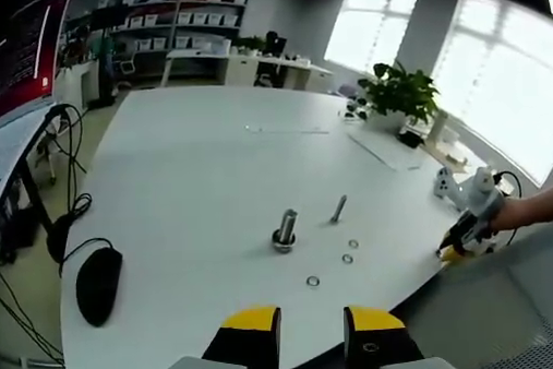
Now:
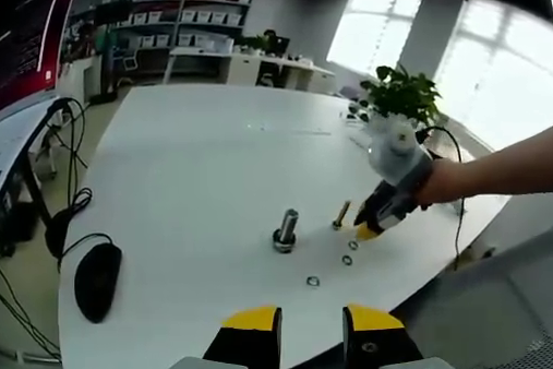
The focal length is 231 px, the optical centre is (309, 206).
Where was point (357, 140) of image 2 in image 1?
[355, 138]
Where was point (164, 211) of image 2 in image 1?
[163, 214]
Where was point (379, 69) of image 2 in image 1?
[376, 66]
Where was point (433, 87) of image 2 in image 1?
[431, 84]
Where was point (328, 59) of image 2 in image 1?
[326, 58]
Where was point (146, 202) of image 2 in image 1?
[145, 206]
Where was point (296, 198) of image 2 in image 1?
[294, 197]
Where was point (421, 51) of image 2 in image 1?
[418, 48]
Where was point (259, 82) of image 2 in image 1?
[257, 82]
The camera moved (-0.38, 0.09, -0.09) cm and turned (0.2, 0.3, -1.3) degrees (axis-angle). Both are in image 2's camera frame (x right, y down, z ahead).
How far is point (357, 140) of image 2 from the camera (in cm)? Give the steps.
Match in image 1: (355, 138)
Lens distortion: small
With the camera's turn undone = (355, 138) rotated by (-0.2, -0.3, 1.3) degrees = (355, 140)
Parallax in x = 355 - 357 = -2 px, too small to triangulate
Depth ≈ 82.7 cm
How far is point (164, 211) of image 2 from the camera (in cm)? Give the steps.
Match in image 1: (163, 214)
Lens distortion: too large to triangulate
Depth ≈ 32.7 cm
